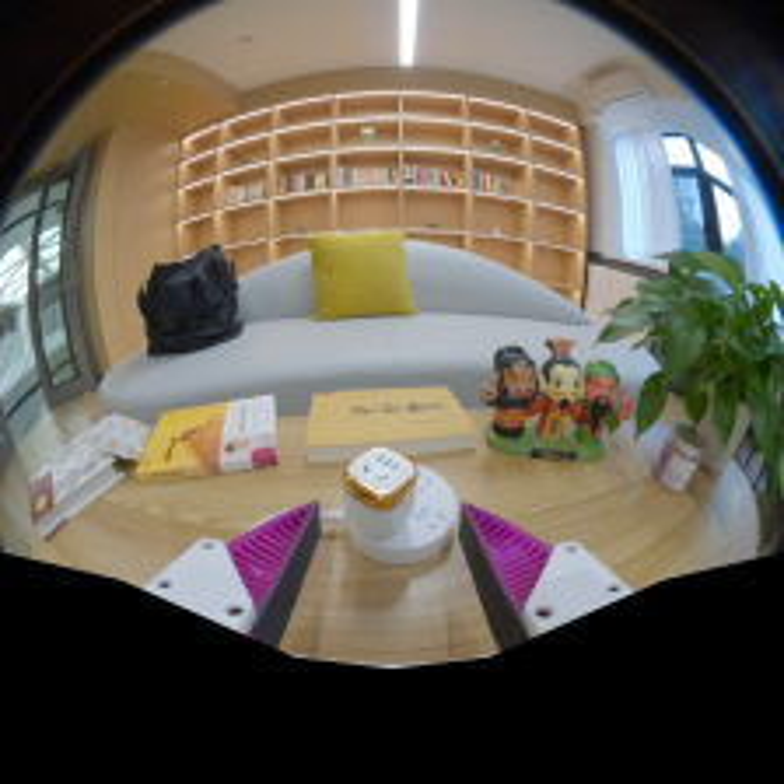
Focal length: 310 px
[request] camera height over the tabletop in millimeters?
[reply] It's 228 mm up.
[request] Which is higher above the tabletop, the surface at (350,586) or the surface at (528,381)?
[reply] It's the surface at (528,381).
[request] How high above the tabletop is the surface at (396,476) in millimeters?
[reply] It's 92 mm up.
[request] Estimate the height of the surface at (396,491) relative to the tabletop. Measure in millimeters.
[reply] It's 88 mm up.
